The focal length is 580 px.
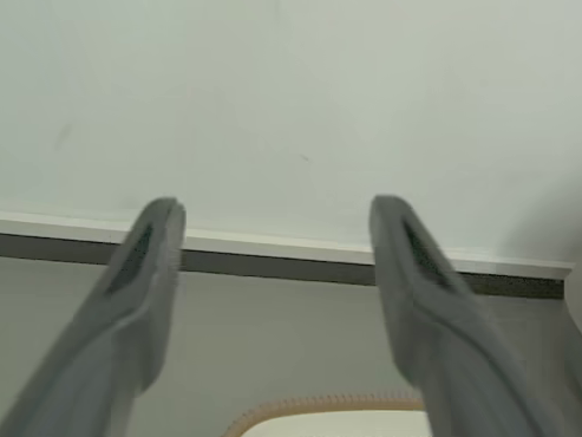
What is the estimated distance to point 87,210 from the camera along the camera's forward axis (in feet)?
2.34

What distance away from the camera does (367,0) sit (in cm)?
59.0

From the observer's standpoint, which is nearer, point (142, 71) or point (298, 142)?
point (142, 71)

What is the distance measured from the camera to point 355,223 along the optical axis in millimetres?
787

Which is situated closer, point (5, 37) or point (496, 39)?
point (5, 37)

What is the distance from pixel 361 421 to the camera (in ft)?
1.67

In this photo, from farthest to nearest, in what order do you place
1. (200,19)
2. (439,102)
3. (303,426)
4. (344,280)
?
(344,280), (439,102), (200,19), (303,426)

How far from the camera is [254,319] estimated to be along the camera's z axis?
0.75 meters

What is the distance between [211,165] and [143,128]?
0.312 feet

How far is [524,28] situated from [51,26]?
510mm

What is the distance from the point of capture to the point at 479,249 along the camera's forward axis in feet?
2.79

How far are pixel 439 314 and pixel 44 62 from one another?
0.60 meters

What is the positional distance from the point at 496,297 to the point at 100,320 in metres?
0.89

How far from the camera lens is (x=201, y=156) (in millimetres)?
683

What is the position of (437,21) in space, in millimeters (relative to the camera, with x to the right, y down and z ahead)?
(160, -215, 616)

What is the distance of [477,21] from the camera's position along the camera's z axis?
0.62m

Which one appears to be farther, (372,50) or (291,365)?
(291,365)

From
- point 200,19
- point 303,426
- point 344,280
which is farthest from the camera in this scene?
point 344,280

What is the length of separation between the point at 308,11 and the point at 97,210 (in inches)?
14.07

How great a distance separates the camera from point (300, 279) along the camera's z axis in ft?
2.72

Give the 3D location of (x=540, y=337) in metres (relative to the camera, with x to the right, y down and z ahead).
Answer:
(0.355, 0.166, 0.848)

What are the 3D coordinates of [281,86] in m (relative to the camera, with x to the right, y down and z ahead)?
(-0.009, -0.150, 0.640)

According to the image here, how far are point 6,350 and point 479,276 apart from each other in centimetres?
64.1
